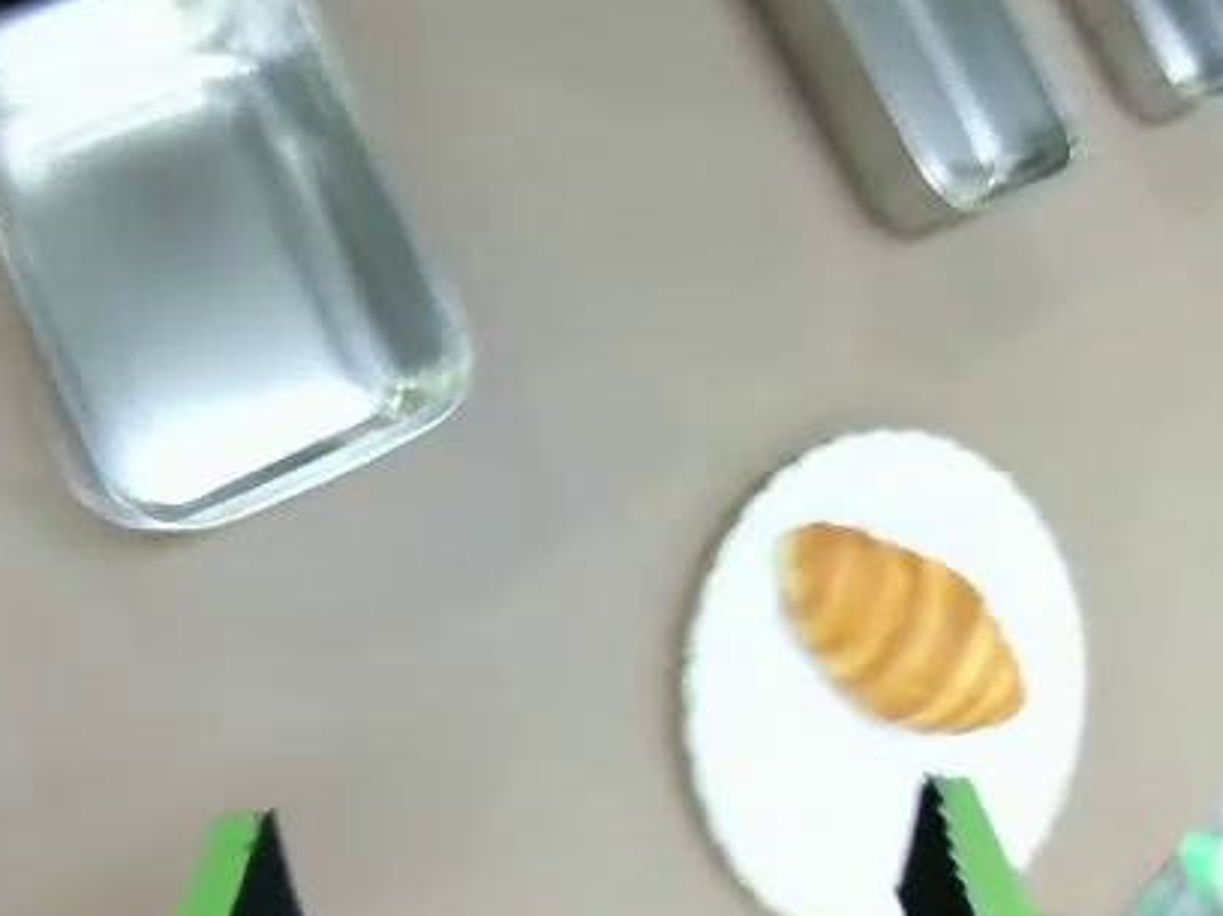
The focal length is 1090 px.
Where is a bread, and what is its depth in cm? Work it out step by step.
Location: (902, 632)
Endpoints: (867, 715), (928, 558)
Size in pixels = sqrt((928 - 867)^2 + (715 - 558)^2) = 168 px
Real size: about 6.9 cm
Depth = focal length * real size / size in pixels = 1090 * 6.9 / 168 = 44.8 cm
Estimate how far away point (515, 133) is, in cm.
42.9
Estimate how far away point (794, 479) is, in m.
0.437
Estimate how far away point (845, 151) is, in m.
0.481
